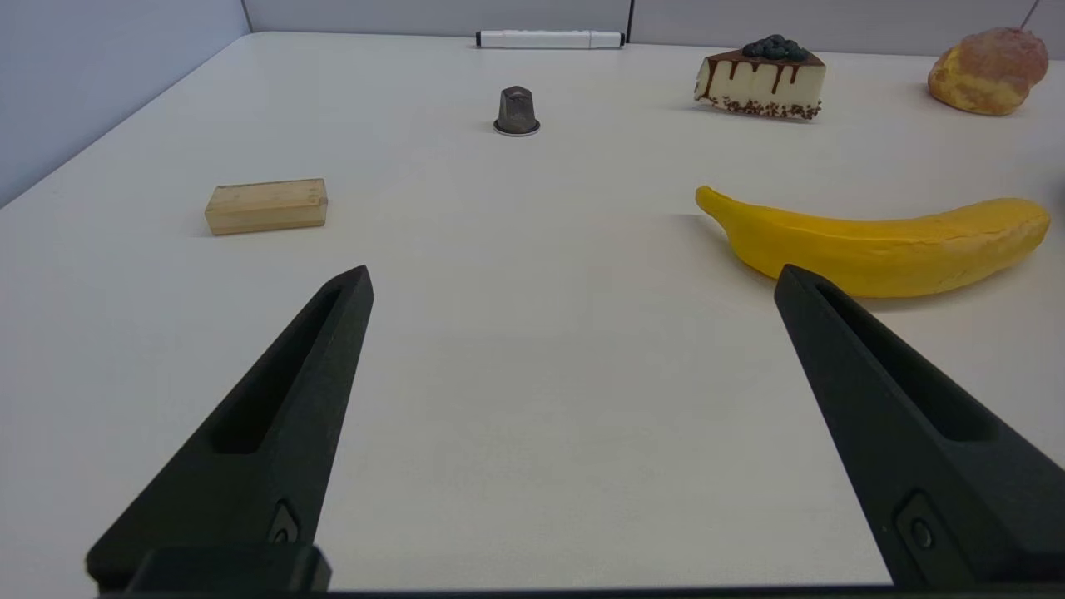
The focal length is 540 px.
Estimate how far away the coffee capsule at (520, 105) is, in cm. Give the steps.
Physical span ≈ 3.4 cm
Opposite edges: (514, 135), (525, 88)
Span in the image = √((525 - 514)² + (135 - 88)²) = 48 px
Distance from the camera = focal length · physical span / span in the image = 540 · 3.4 / 48 = 38.2 cm
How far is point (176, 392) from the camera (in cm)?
21.3
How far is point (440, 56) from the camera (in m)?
0.52
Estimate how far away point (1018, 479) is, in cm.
6.8
